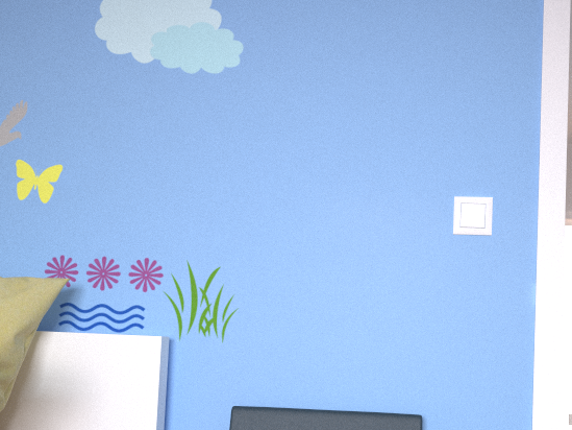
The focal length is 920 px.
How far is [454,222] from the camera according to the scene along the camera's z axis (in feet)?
6.29

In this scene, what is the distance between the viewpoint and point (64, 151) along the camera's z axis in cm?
211

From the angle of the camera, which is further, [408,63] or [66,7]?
[66,7]

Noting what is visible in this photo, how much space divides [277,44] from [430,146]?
0.41 meters

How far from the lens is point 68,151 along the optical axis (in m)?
2.11

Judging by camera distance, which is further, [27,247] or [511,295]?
[27,247]

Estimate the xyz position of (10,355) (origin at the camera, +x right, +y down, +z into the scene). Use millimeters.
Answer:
(-536, 275, 1822)

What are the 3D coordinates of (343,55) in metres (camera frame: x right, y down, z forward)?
(0.13, -0.34, 2.02)

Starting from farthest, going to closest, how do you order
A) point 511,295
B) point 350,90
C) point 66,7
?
1. point 66,7
2. point 350,90
3. point 511,295

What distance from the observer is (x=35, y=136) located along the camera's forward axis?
213 cm

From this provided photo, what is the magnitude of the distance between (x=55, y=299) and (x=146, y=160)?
0.37m

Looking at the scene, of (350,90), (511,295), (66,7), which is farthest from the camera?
(66,7)

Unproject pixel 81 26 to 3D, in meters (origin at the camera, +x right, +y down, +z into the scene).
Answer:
(-0.46, -0.42, 2.15)

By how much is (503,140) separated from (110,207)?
0.87m

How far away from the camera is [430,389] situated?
1879 mm

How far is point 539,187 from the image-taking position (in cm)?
189

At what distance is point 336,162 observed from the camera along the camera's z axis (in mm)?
1989

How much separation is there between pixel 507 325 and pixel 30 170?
1.10 m

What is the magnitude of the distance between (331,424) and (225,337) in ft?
0.99

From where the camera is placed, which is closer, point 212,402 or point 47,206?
point 212,402

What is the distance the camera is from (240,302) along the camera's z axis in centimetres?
198

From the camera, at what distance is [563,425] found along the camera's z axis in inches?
315

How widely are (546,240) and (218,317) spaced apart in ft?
2.33
